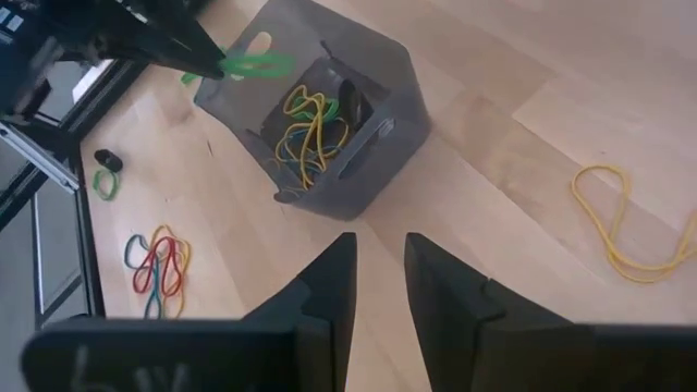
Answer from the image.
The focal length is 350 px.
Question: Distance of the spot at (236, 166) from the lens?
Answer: The depth is 40.5 cm.

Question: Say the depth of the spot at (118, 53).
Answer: Depth: 20.7 cm.

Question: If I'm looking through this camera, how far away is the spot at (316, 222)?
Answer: 32.5 cm or so.

